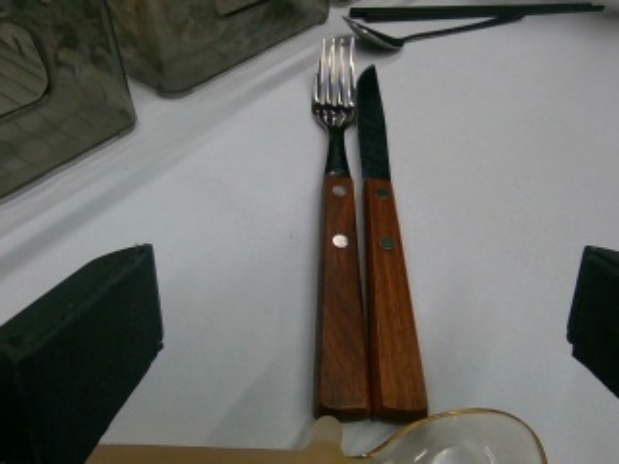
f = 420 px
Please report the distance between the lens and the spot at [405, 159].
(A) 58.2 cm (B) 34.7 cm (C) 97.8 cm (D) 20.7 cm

(D) 20.7 cm

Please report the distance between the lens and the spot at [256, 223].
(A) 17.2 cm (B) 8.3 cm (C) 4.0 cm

(A) 17.2 cm

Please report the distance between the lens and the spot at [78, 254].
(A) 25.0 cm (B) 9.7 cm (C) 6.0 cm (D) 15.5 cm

(D) 15.5 cm

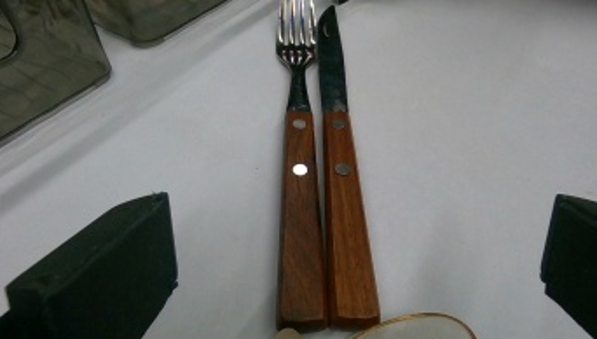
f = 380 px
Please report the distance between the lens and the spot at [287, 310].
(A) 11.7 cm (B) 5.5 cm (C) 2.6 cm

(A) 11.7 cm

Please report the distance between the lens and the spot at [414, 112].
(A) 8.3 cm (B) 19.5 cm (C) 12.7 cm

(B) 19.5 cm

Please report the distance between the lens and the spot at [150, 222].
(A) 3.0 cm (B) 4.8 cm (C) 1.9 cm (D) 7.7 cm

(D) 7.7 cm

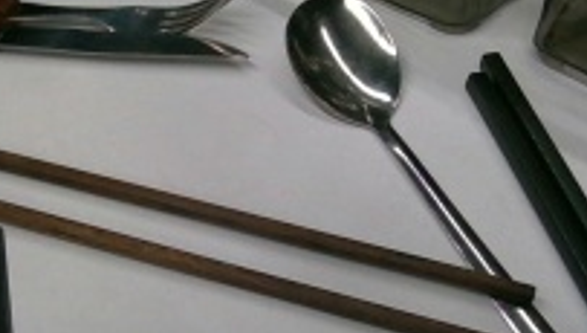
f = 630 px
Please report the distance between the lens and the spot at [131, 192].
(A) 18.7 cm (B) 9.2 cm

(A) 18.7 cm

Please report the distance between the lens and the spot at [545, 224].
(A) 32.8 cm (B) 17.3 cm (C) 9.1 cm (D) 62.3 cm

(B) 17.3 cm

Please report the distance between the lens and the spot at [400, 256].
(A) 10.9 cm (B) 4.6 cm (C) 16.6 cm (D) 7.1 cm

(C) 16.6 cm

